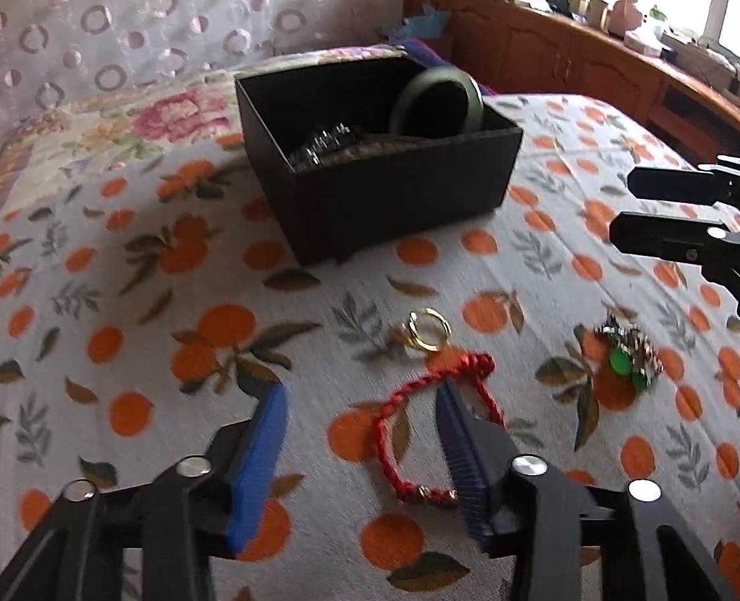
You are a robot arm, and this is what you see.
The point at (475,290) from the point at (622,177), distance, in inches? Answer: roughly 8.2 inches
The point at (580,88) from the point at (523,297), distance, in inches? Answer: roughly 56.6 inches
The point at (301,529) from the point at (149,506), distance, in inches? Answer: roughly 2.9 inches
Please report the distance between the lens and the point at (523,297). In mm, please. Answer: Looks like 191 millimetres.
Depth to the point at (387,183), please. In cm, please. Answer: It's about 17.6 centimetres away.
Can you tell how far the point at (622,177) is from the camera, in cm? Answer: Approximately 27.9 centimetres.
